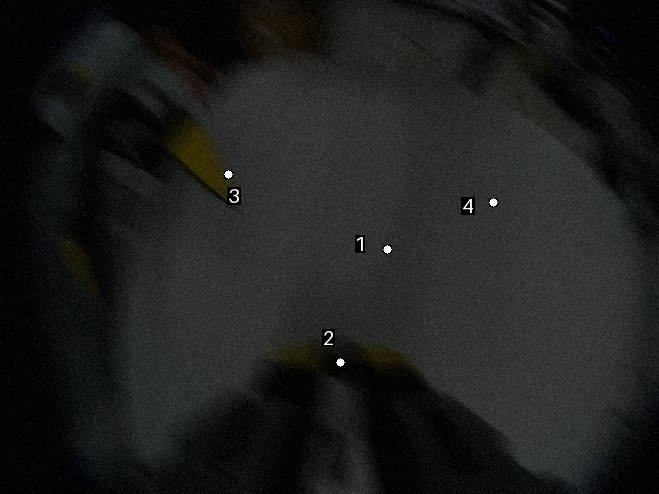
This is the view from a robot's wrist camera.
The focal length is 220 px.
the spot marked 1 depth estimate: 16 centimetres
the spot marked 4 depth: 17 centimetres
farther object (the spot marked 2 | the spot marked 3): the spot marked 3
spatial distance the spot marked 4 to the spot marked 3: 26 centimetres
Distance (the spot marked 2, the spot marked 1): 9 centimetres
